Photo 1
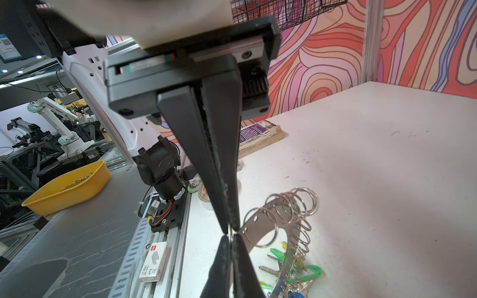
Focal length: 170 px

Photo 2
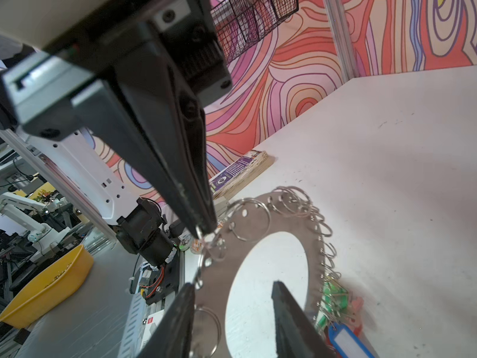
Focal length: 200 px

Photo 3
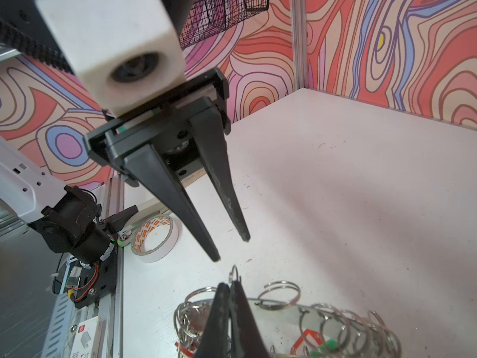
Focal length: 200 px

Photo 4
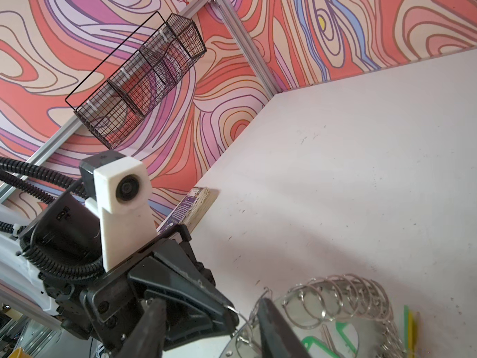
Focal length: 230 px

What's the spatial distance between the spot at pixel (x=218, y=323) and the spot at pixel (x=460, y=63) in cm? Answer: 53.7 cm
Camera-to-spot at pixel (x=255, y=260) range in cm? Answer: 39.3 cm
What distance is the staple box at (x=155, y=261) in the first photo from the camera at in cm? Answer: 29.0 cm
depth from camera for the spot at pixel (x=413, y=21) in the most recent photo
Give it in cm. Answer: 48.8 cm
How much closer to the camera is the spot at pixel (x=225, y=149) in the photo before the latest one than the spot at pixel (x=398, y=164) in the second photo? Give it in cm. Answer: 20.2 cm
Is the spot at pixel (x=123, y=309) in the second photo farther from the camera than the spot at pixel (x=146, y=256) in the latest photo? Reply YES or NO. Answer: YES
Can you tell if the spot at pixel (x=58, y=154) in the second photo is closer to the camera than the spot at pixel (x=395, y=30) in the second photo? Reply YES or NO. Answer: YES
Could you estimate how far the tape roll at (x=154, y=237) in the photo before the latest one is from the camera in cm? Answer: 40.1 cm
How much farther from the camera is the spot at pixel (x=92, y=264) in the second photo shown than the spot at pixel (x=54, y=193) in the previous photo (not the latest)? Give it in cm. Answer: 31.5 cm
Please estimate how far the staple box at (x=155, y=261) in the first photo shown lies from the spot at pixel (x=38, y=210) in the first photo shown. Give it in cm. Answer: 54.8 cm
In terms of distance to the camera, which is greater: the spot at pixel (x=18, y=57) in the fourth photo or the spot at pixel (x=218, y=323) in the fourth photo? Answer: the spot at pixel (x=18, y=57) in the fourth photo
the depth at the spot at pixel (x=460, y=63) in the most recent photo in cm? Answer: 43.1 cm
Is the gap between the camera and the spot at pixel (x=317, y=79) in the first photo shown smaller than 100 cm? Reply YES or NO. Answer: YES
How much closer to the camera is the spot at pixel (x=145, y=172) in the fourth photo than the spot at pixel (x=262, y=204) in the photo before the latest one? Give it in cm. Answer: 23.6 cm
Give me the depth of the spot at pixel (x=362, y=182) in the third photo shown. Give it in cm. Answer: 39.0 cm
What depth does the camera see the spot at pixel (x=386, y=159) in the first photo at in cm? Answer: 33.3 cm
